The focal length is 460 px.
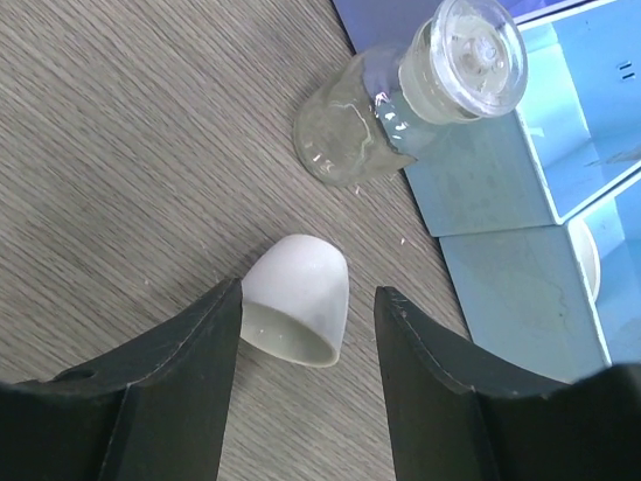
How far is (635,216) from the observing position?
0.30m

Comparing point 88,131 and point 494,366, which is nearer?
point 494,366

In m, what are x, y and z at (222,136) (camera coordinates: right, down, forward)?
(-0.040, -0.043, 0.186)

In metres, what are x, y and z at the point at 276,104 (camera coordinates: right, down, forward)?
(-0.019, -0.059, 0.200)

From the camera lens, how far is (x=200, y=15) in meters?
0.19

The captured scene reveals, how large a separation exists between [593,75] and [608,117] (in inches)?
1.12

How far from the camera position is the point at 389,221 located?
0.22 metres

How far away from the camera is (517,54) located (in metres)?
0.14

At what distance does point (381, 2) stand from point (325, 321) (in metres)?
0.14

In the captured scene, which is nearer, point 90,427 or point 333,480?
point 90,427

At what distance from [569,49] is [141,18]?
10.09 inches

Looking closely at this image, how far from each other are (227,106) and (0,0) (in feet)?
0.27

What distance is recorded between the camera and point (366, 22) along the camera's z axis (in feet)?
0.67

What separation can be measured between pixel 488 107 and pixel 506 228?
0.07 metres

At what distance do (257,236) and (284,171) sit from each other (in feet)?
0.10

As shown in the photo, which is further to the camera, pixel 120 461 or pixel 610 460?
pixel 120 461

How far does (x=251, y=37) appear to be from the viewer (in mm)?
197

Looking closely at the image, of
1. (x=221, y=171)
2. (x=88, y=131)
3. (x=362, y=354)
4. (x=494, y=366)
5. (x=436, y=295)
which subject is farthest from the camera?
(x=436, y=295)

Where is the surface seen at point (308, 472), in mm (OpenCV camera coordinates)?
(-5, 97, 190)

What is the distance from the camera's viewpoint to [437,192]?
8.37 inches

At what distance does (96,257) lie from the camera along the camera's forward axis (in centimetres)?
16.0

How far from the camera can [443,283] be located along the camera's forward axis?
0.23 m

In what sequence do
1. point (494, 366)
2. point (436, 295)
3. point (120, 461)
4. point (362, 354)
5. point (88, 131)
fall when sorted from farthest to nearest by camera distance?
point (436, 295) → point (362, 354) → point (88, 131) → point (494, 366) → point (120, 461)
